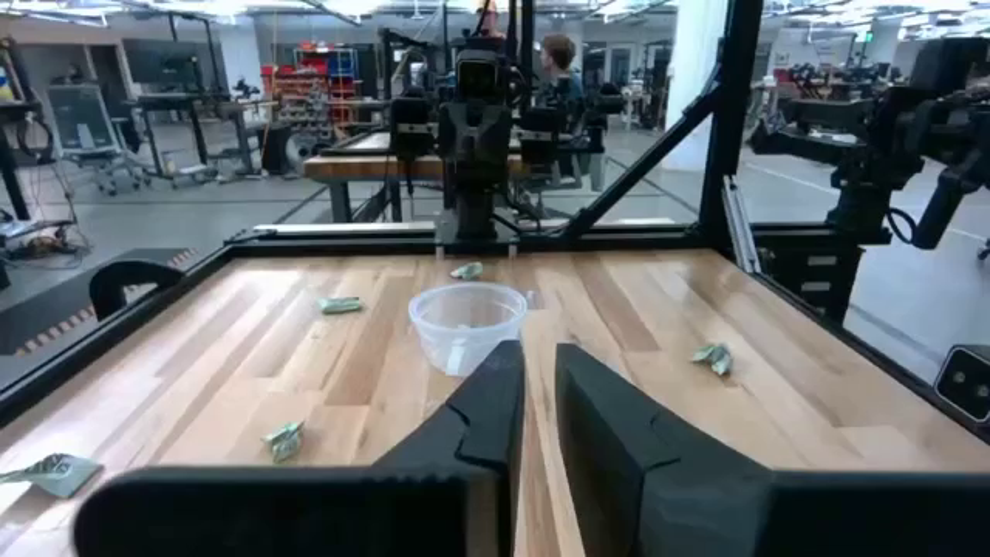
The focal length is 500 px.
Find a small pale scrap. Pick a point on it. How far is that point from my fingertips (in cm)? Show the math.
Where the fingertips would meet: at (545, 371), depth ≈ 11.0 cm
Small pale scrap: at (59, 472), depth ≈ 32.5 cm
Forward = object depth − fingertip depth = 32.5 − 11.0 = 21.5 cm
Right of the fingertips ≈ -29.8 cm
Down from the fingertips ≈ 10.5 cm
Total distance = √(forward² + right² + down²) = √(21.5² + (-29.8)² + 10.5²) = 38.2 cm
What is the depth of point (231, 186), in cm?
451.2
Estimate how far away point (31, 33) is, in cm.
369.5
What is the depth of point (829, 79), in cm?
411.3
